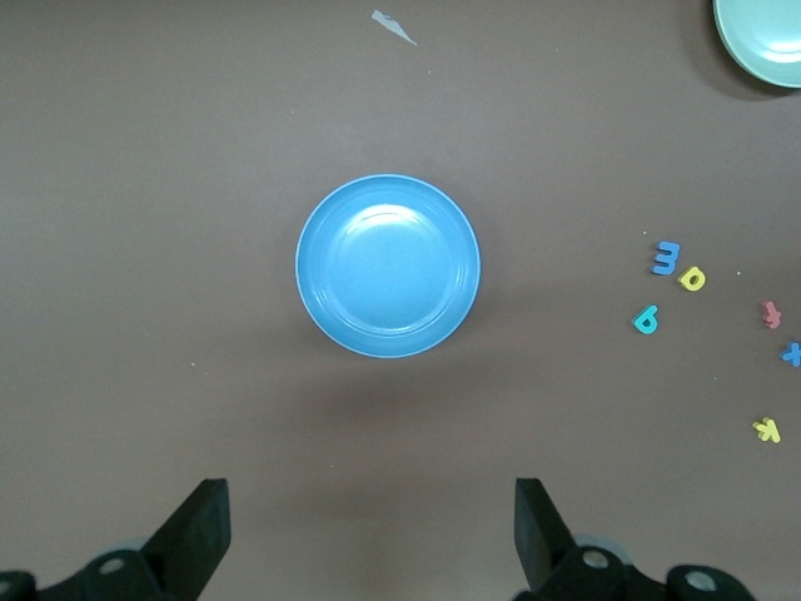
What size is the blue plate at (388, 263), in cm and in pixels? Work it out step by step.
True size ≈ 19.7 cm
Edge pixels: (295, 266), (479, 266)
Apparent size = 479 - 295 = 184 px
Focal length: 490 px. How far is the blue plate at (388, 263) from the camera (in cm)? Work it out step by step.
Depth = focal length · true size / apparent size = 490 · 19.7 / 184 = 52.5 cm
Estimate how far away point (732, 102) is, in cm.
52.4
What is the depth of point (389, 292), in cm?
54.3
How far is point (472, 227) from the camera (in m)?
0.54
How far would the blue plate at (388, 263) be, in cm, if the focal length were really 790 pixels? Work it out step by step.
Depth = focal length · true size / apparent size = 790 · 19.7 / 184 = 84.6 cm
